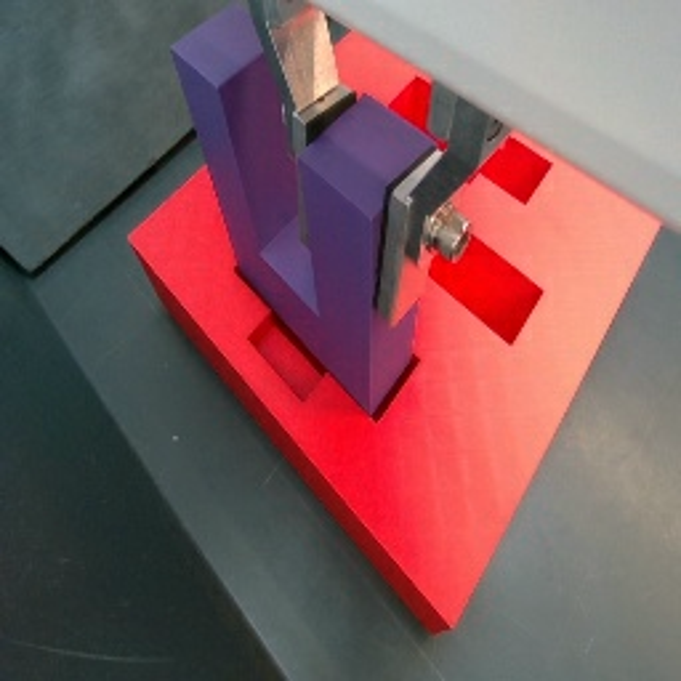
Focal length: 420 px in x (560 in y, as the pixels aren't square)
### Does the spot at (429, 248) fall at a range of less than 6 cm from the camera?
No

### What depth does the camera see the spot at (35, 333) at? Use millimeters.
258 mm, roughly.

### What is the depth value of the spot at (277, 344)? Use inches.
It's 9.0 in away.

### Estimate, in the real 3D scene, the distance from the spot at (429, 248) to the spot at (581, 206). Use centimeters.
About 16.9 cm, straight-line.

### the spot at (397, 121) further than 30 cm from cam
No

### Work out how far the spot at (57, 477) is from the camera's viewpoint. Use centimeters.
18.0 cm from the camera.

